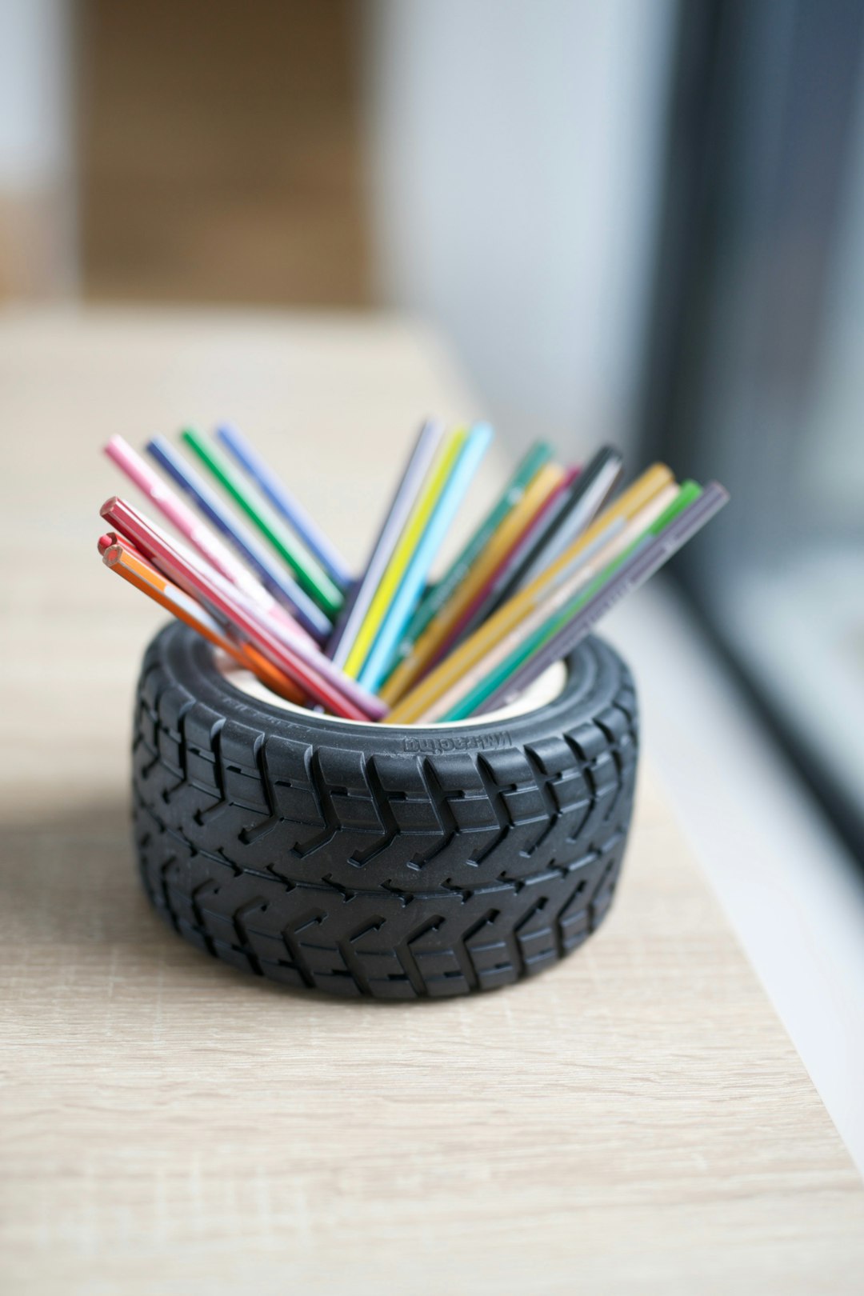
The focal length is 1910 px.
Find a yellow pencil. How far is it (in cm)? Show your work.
Pixel: (521, 602)
Edge pixels: (389, 723), (666, 467)
Size in the image = √((666 − 389)² + (723 − 467)²) = 377 px
Actual size ≈ 10.7 cm
Distance = focal length × actual size ÷ size in the image = 1910 × 10.7 ÷ 377 = 54.2 cm
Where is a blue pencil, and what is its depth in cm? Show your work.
Pixel: (424, 558)
Edge pixels: (367, 687), (486, 422)
Size in the image = √((486 − 367)² + (687 − 422)²) = 290 px
Actual size ≈ 8.8 cm
Distance = focal length × actual size ÷ size in the image = 1910 × 8.8 ÷ 290 = 58.0 cm
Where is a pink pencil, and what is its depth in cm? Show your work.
Pixel: (245, 617)
Edge pixels: (102, 506), (380, 718)
Size in the image = √((380 − 102)² + (718 − 506)²) = 350 px
Actual size ≈ 9.3 cm
Distance = focal length × actual size ÷ size in the image = 1910 × 9.3 ÷ 350 = 50.8 cm
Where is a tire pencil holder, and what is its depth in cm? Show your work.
Pixel: (381, 827)
Edge pixels: (136, 815), (622, 842)
Size in the image = √((622 − 136)² + (842 − 815)²) = 487 px
Actual size ≈ 12.6 cm
Distance = focal length × actual size ÷ size in the image = 1910 × 12.6 ÷ 487 = 49.4 cm
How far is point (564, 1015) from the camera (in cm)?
51.4
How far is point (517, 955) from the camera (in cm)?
51.2
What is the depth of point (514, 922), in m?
0.502
